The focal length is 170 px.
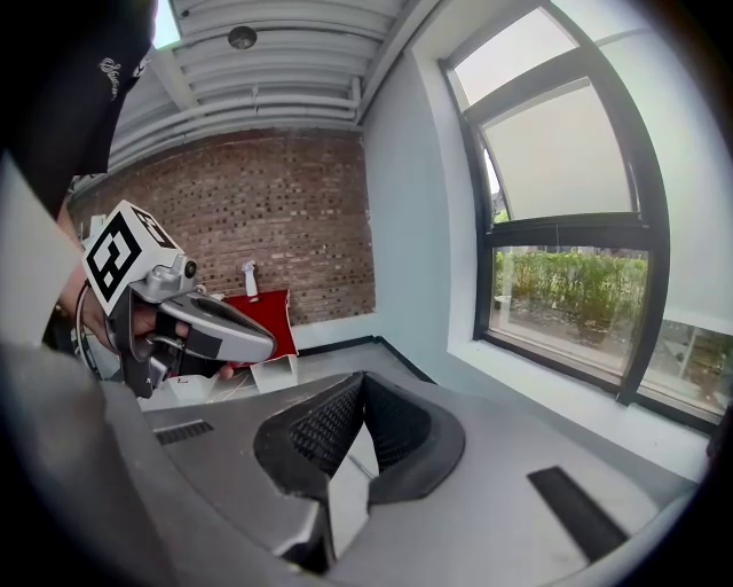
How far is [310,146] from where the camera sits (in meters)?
1.541

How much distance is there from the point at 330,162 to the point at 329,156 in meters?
0.074

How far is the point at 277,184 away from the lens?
4.953ft

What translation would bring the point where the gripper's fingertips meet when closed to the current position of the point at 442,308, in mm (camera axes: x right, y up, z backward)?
(468, -58, -869)

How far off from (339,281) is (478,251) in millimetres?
1336

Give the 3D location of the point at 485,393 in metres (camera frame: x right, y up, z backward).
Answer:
(0.608, -0.523, -0.701)

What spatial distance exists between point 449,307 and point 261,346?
972 millimetres

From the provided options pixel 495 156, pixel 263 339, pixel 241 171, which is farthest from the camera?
pixel 241 171

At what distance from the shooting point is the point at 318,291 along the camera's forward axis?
5.920 ft

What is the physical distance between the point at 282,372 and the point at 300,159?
2088mm

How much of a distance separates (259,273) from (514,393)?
6.826 ft

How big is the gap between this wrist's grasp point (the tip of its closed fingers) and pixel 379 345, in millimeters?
1894

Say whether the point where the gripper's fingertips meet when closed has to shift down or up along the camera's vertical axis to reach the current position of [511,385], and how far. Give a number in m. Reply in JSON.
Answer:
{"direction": "down", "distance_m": 0.370}

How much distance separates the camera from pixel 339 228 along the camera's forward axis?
1783 mm

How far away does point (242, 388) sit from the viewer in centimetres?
120.9

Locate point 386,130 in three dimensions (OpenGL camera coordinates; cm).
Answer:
(19.5, 140.0, -120.7)

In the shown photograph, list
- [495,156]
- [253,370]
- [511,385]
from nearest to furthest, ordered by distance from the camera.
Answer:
[511,385]
[495,156]
[253,370]

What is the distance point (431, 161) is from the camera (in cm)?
85.2

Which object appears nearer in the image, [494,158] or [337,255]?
[494,158]

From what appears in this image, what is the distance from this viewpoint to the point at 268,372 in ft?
4.401

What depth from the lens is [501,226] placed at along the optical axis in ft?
2.615

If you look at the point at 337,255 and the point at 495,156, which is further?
the point at 337,255

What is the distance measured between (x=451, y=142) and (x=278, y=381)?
81.94 inches

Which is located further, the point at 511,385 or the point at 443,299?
the point at 443,299

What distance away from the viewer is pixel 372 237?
1875 mm

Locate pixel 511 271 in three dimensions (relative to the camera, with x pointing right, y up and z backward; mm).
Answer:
(873, 113, -855)

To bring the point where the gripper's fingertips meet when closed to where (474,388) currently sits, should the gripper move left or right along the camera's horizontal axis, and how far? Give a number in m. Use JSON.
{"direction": "right", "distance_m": 0.592}
